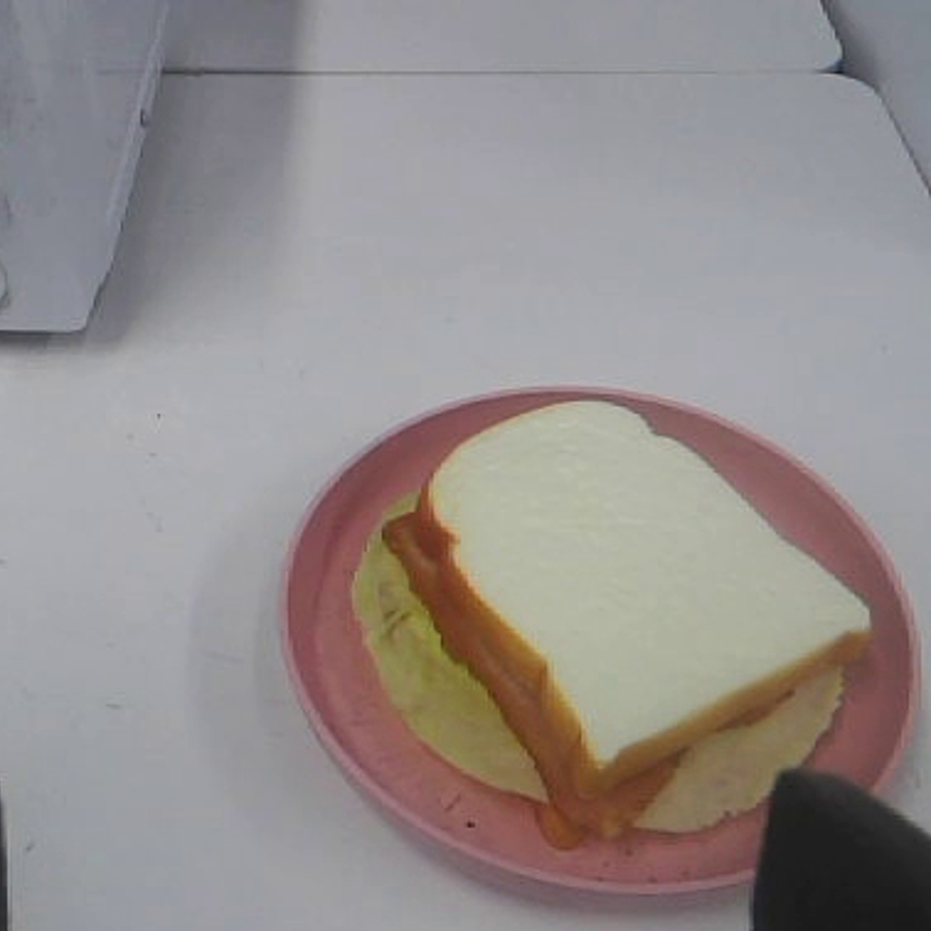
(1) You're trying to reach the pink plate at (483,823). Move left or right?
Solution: right
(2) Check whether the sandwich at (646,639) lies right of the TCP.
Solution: yes
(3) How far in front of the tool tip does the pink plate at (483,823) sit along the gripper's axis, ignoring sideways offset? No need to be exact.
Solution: about 22 cm
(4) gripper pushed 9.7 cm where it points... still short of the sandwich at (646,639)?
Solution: yes
